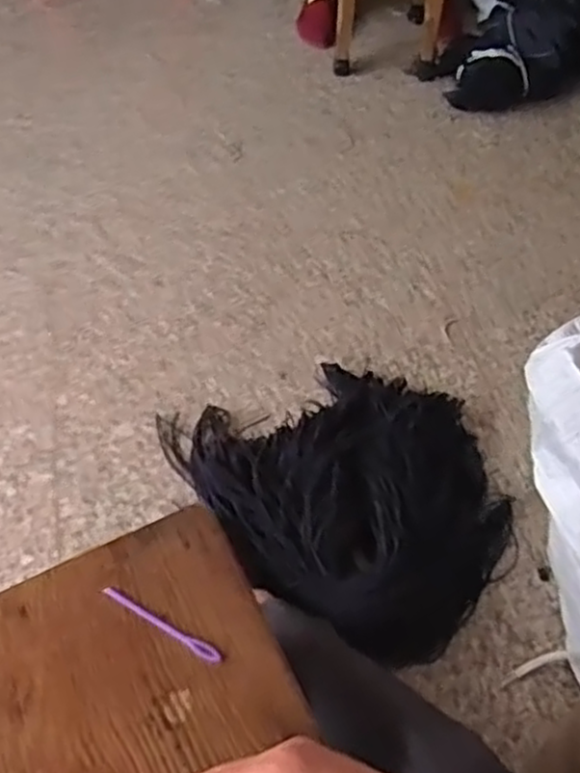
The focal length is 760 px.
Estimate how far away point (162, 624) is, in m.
0.448
